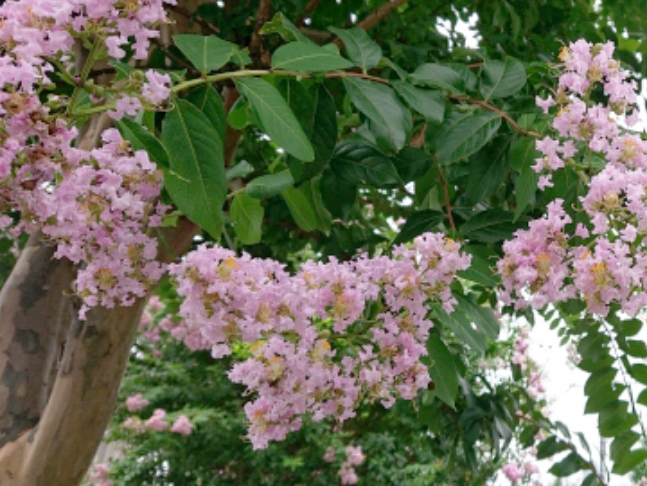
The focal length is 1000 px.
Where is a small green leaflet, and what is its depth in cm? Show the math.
Pixel: (194, 166)
Opposite edges: (180, 99), (211, 234)
Size in pixels = √((211 − 180)² + (234 − 99)²) = 139 px
True size ≈ 6.9 cm
Distance from the camera = focal length × true size ÷ size in pixels = 1000 × 6.9 ÷ 139 = 49.6 cm
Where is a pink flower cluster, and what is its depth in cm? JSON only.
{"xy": [646, 216], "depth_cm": 54.3}
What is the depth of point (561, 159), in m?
0.614
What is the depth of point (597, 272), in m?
0.557
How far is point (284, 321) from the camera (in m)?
0.590
